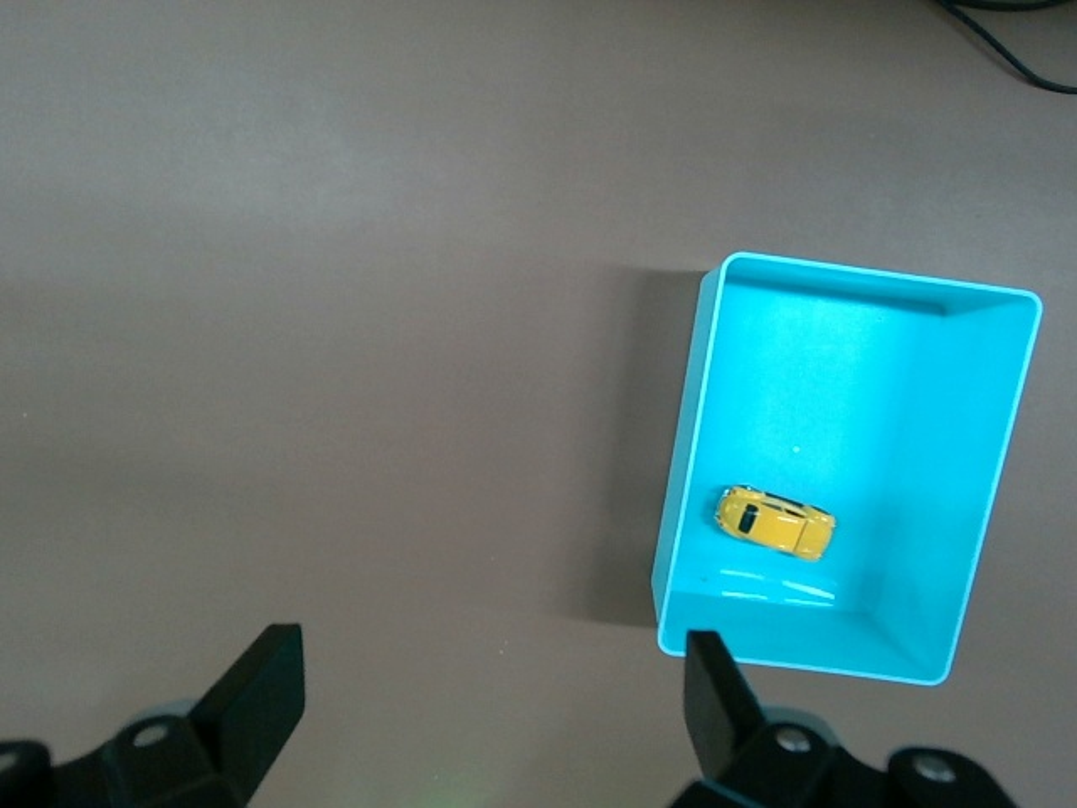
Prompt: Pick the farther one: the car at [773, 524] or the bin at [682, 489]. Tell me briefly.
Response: The car, by depth.

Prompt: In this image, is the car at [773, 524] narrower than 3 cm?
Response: No.

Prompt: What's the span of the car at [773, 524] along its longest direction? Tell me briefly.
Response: 10.4 cm, roughly.

